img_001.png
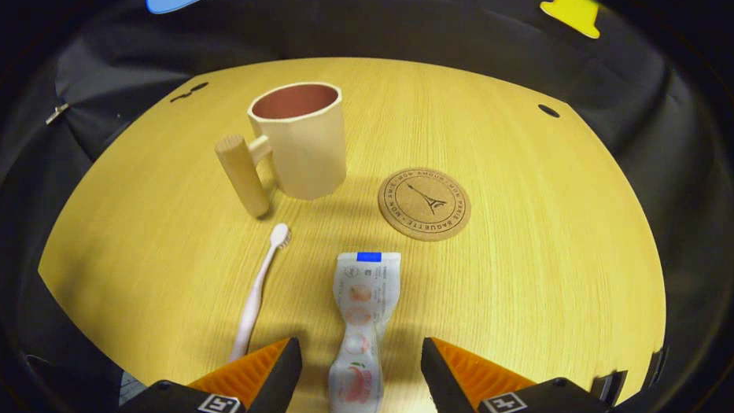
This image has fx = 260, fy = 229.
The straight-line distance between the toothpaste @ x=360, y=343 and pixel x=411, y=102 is 15.3 in.
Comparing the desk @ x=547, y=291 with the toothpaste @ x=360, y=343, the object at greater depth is the desk.
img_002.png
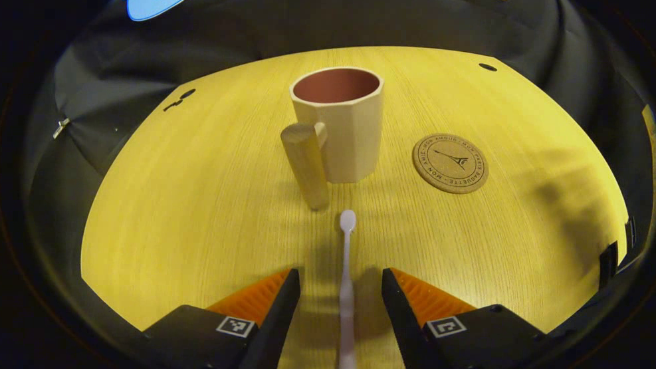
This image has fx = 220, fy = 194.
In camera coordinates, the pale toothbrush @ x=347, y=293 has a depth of 5.8 in.
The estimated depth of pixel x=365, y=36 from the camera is 16.7 in.
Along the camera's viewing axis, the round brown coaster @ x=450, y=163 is 8.3 in out.
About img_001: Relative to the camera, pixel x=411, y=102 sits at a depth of 15.1 in.
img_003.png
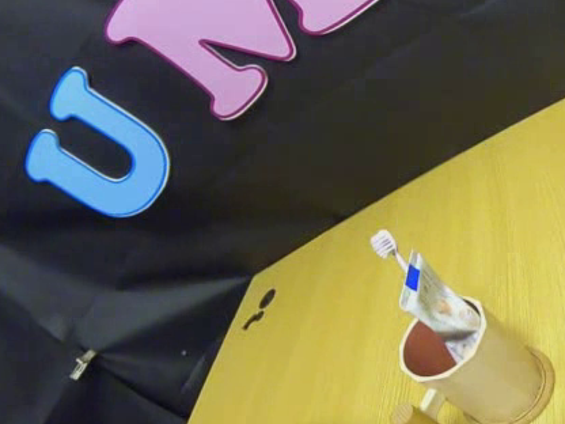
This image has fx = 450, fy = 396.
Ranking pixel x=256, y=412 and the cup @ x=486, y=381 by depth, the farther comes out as pixel x=256, y=412.
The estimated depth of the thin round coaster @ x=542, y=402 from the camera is 10.4 in.
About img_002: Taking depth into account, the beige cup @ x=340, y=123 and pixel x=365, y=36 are 19.2 in apart.
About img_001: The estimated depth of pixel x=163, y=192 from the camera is 11.1 in.
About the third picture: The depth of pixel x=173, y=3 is 22.7 in.
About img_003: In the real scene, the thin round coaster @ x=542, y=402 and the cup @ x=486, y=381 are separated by 2.6 in, point to point.
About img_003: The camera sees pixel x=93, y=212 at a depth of 36.3 in.
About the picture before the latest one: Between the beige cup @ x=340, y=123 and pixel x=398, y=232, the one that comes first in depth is the beige cup @ x=340, y=123.
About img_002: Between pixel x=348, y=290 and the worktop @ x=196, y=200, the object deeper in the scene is the worktop @ x=196, y=200.
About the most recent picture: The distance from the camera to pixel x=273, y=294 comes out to 36.6 in.
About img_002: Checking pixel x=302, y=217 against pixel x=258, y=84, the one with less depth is pixel x=302, y=217.
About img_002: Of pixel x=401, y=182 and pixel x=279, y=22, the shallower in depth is pixel x=401, y=182.
